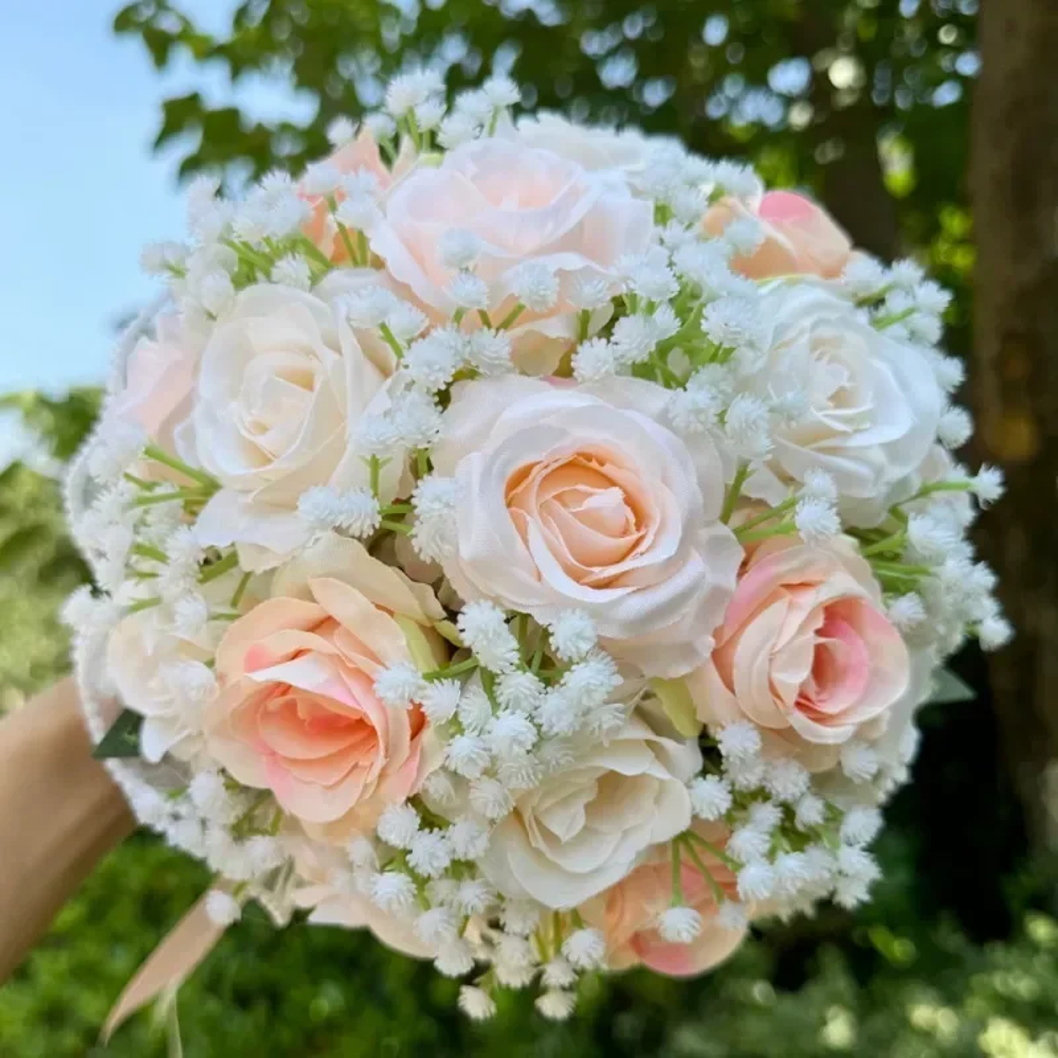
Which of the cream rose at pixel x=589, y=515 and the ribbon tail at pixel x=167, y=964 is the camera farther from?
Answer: The ribbon tail.
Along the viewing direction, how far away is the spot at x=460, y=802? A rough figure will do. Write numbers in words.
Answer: Thirty-eight centimetres.
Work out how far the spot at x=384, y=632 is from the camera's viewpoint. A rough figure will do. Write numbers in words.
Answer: Thirty-seven centimetres.
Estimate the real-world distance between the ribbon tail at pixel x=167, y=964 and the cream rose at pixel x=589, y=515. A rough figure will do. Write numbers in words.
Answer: Twenty-six centimetres.
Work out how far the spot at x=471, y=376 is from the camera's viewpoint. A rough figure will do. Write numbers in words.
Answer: Thirty-eight centimetres.
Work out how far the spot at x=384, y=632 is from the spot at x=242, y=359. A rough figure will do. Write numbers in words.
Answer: Eight centimetres.
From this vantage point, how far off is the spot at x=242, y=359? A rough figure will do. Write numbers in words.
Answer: Thirty-nine centimetres.
